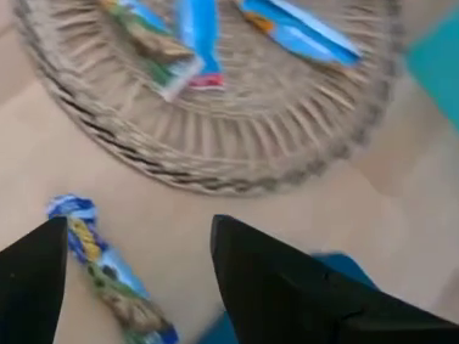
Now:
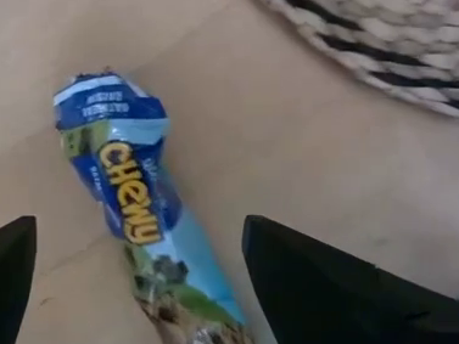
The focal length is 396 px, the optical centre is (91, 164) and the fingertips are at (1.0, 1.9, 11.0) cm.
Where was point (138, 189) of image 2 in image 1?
[89, 236]
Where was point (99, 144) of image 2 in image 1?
[69, 221]
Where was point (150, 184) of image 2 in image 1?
[93, 233]
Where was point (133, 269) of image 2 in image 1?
[92, 277]
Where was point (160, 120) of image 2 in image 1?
[93, 208]
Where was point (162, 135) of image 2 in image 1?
[94, 214]
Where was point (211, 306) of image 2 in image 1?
[134, 293]
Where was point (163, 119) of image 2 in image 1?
[94, 208]
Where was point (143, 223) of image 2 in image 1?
[93, 251]
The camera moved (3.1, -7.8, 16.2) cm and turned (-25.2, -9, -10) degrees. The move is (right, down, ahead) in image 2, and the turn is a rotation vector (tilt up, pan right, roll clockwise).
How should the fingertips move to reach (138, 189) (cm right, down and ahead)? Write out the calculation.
Same point in image 1: (89, 236)
Lens distortion: small
Without the rotation = (89, 236) rotated by (25.2, 9, 10) degrees = (156, 63)
Parallax in y = 63 - 189 = -126 px
Pixels from centre = 63 - 164 = -101 px
Depth = (focal length * move down - pixels from centre * move ahead) / parallax = (396 * (-7.8) - (-101) * 16.2) / (-126) = (-3088.8 - (-1636.2)) / (-126) = -1452.6 / (-126) = 11.5 cm
Right of the camera = (x - centre x) * depth / focal length = (138 - 91) * 11.5 / 396 = 1.4 cm
Down from the camera = (y - centre y) * depth / focal length = (189 - 164) * 11.5 / 396 = 0.7 cm
From the fingertips = (right, down, depth) - fingertips = (1.4, 0.7, 11.5) - (1.0, 1.9, 11.0) = (0.4, -1.2, 0.5) cm
Between the fingers? maybe
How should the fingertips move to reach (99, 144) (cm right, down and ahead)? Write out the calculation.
Same point in image 1: (69, 221)
Lens distortion: small
Without the rotation = (69, 221) rotated by (25.2, 9, 10) degrees = (138, 44)
Parallax in y = 44 - 144 = -100 px
Pixels from centre = 44 - 164 = -120 px
Depth = (focal length * move down - pixels from centre * move ahead) / parallax = (396 * (-7.8) - (-120) * 16.2) / (-100) = (-3088.8 - (-1944)) / (-100) = -1144.8 / (-100) = 11.4 cm
Right of the camera = (x - centre x) * depth / focal length = (99 - 91) * 11.4 / 396 = 0.2 cm
Down from the camera = (y - centre y) * depth / focal length = (144 - 164) * 11.4 / 396 = -0.6 cm
From the fingertips = (right, down, depth) - fingertips = (0.2, -0.6, 11.4) - (1.0, 1.9, 11.0) = (-0.8, -2.5, 0.4) cm
Between the fingers? no
